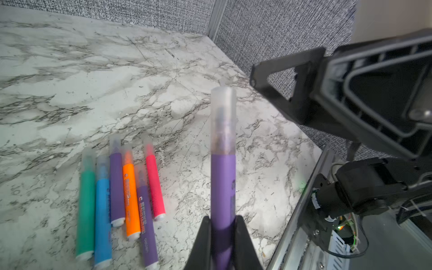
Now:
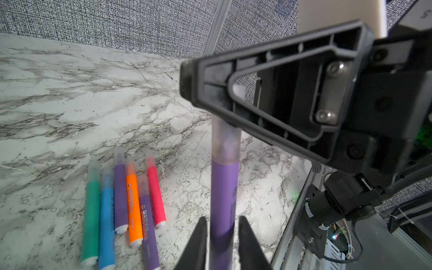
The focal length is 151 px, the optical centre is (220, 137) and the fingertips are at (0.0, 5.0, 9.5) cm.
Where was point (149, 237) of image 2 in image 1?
[147, 231]
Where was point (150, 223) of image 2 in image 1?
[148, 215]
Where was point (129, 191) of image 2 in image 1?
[126, 182]
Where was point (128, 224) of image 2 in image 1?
[125, 217]
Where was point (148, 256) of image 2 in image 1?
[146, 250]
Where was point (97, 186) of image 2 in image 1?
[91, 176]
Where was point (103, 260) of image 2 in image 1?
[99, 254]
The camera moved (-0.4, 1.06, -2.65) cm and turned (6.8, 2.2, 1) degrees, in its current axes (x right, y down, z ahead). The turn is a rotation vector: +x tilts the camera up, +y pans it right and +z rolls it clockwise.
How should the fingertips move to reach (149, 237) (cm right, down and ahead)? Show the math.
Same point in image 1: (147, 231)
Lens distortion: small
With the camera's turn undone = (147, 231) rotated by (-6.8, -2.2, -1) degrees = (135, 262)
Disparity in y = 262 - 237 = 25 px
Pixels from centre = 262 - 137 = 125 px
Depth = (focal length * move down - pixels from centre * move ahead) / disparity = (151 * 1.06 - 125 * (-2.65)) / 25 = (160.06 - (-331.25)) / 25 = 491.31 / 25 = 19.7 cm
Right of the camera ~ -9.3 cm
Down from the camera ~ 12.3 cm
Offset = (right, down, depth) - fingertips = (-9.3, 12.3, 19.7) - (0.0, 5.0, 9.5) = (-9.3, 7.3, 10.2) cm
Between the fingers? no
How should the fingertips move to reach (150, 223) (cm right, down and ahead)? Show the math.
Same point in image 1: (148, 215)
Lens distortion: small
With the camera's turn undone = (148, 215) rotated by (-6.8, -2.2, -1) degrees = (137, 243)
Disparity in y = 243 - 223 = 20 px
Pixels from centre = 243 - 137 = 106 px
Depth = (focal length * move down - pixels from centre * move ahead) / disparity = (151 * 1.06 - 106 * (-2.65)) / 20 = (160.06 - (-280.9)) / 20 = 440.96 / 20 = 22.0 cm
Right of the camera ~ -10.4 cm
Down from the camera ~ 11.7 cm
Offset = (right, down, depth) - fingertips = (-10.4, 11.7, 22.0) - (0.0, 5.0, 9.5) = (-10.4, 6.7, 12.5) cm
Between the fingers? no
